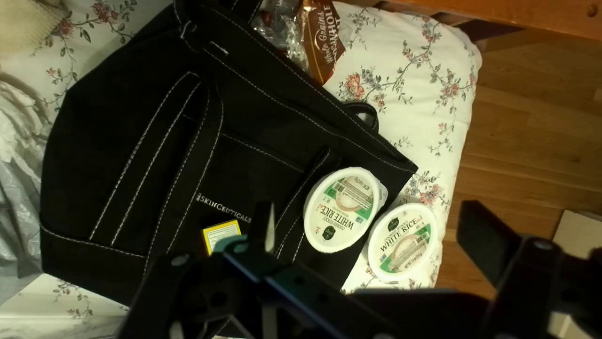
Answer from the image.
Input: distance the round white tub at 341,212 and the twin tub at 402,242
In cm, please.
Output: approximately 12.7 centimetres
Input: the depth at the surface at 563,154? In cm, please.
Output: approximately 147.4 centimetres
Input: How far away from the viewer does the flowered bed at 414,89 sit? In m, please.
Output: approximately 0.529 metres
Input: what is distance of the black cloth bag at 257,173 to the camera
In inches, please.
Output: approximately 18.9 inches
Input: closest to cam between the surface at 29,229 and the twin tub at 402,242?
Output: the surface at 29,229
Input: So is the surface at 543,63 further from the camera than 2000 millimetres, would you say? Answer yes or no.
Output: no
